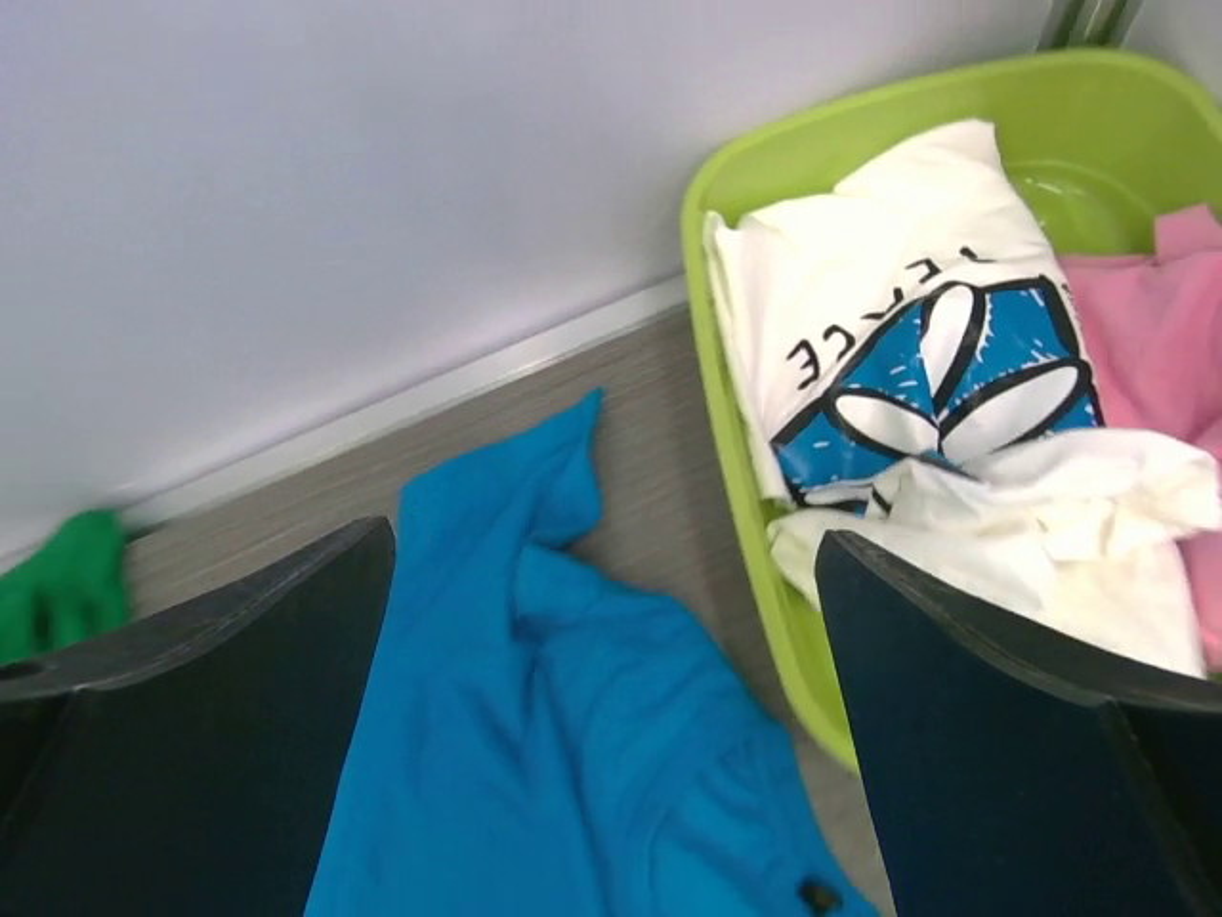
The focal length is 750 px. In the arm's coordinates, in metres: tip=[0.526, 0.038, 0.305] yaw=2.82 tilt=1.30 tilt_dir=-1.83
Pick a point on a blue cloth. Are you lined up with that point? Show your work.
Blue cloth: at (562, 753)
Going straight down, the gripper lands at: (718, 699)
Gap right in the image ≈ -0.084 m
Gap up in the image ≈ -0.027 m
Image right, in the arm's axes = (cos(yaw), sin(yaw)) = (cos(2.82), sin(2.82)) = (-0.949, 0.316)
Image up, in the arm's axes = (-sin(yaw), cos(yaw)) = (-0.316, -0.949)
Move = gap right × image right + gap up × image up = -0.084 × (-0.949, 0.316) + (-0.027) × (-0.316, -0.949) = (0.088, -0.001) m
Goal = tip + move = (0.526, 0.038) + (0.088, -0.001) = (0.614, 0.037) m
Length of the move = √(0.088² + (-0.001)²) = 0.088 m
Lined up (within 0.02 m)? 0.088 ≥ 0.02, so no
